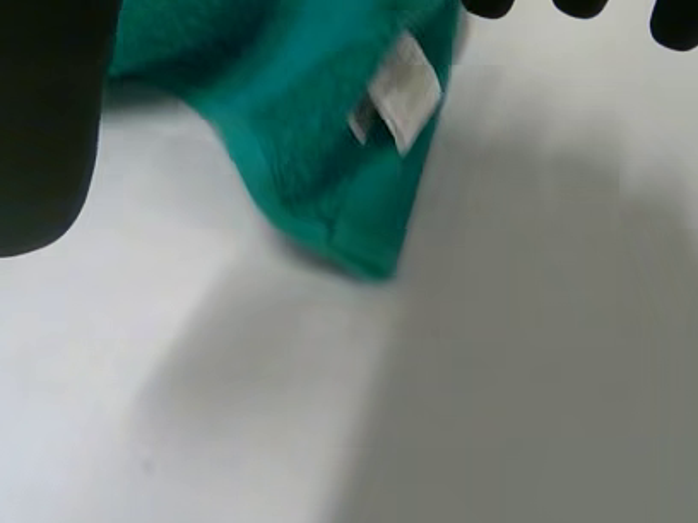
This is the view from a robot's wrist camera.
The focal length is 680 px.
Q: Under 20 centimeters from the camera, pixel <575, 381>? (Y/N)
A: Y
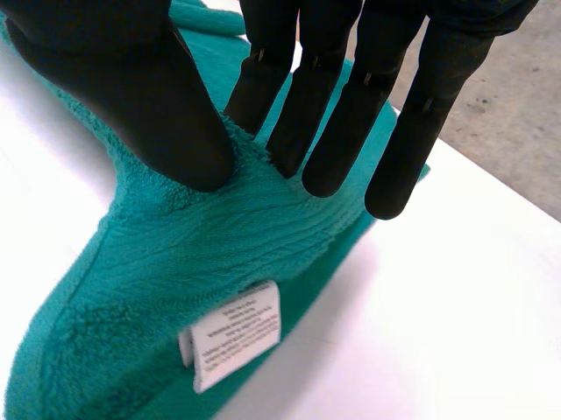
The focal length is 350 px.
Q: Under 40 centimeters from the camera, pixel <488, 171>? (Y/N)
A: N
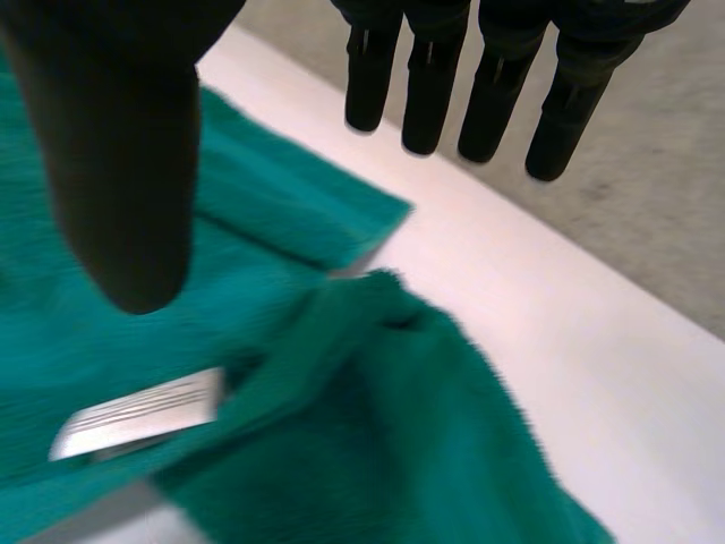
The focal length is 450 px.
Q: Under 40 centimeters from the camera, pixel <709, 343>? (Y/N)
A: N
